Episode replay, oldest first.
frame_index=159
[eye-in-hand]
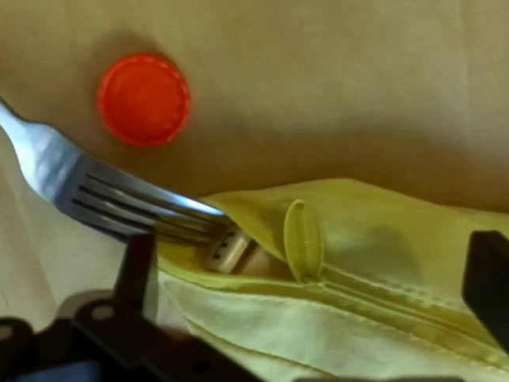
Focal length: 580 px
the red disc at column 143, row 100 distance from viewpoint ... 19.3 cm
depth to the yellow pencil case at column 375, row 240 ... 19.0 cm
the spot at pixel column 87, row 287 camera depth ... 22.9 cm
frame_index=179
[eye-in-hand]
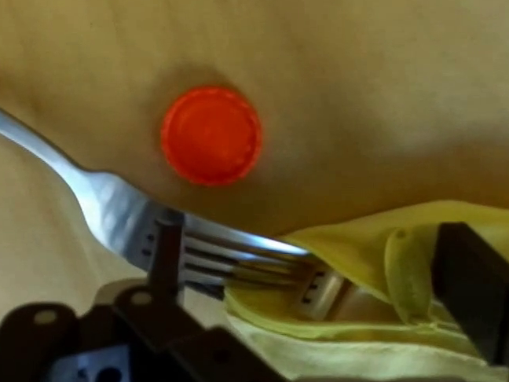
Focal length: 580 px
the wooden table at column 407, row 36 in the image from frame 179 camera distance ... 16.8 cm
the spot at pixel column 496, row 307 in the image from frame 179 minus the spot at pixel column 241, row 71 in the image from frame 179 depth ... -3.8 cm
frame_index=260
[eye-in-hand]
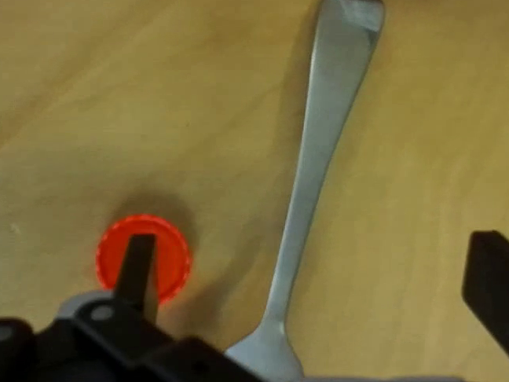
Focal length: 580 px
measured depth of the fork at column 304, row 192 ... 21.1 cm
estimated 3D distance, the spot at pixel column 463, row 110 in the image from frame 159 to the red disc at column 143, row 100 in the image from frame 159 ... 10.6 cm
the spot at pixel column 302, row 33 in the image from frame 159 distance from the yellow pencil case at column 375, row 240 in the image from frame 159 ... 7.1 cm
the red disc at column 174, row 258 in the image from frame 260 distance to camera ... 19.3 cm
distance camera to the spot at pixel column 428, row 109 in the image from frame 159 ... 19.7 cm
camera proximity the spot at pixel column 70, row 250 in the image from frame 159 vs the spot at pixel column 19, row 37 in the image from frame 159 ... The spot at pixel column 19, row 37 in the image from frame 159
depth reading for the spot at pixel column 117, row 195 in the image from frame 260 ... 19.7 cm
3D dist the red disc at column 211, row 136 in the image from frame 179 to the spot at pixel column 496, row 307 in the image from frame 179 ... 9.1 cm
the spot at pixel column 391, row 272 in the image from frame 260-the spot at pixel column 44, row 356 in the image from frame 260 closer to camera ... The spot at pixel column 44, row 356 in the image from frame 260
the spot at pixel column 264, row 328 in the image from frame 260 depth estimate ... 20.0 cm
